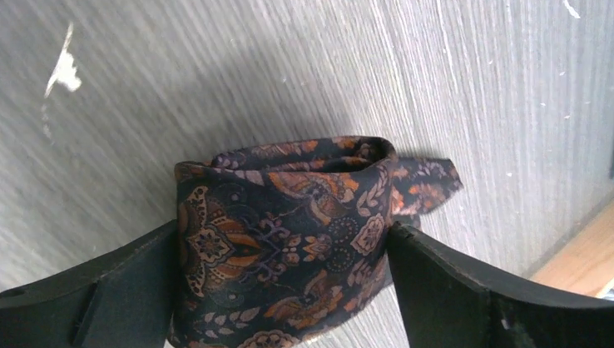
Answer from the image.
What's the depth to the spot at pixel <361, 165>?
A: 3.8 inches
B: 5.7 inches
B
Is the spot at pixel <389, 80> in excess of 4 inches from the lens?
A: Yes
B: No
A
Tell me the distance from the viewpoint to the spot at pixel <546, 141>.
A: 11.2 inches
B: 6.1 inches
A
What is the distance between the camera and the spot at pixel <299, 220>?
A: 1.9 inches
B: 4.3 inches
C: 1.3 inches
D: 2.9 inches
B
Distance from the spot at pixel <299, 220> to the spot at pixel <361, 165>?
A: 1.1 inches
B: 0.6 inches
C: 1.8 inches
D: 3.1 inches
C
If I'm looking through this camera, how far away is the spot at pixel <36, 315>?
A: 3.8 inches
B: 1.4 inches
C: 6.3 inches
D: 2.3 inches
D
Tell me the distance from the camera to the spot at pixel <613, 151>.
A: 7.5 inches
B: 26.7 inches
C: 14.2 inches
D: 4.0 inches
C
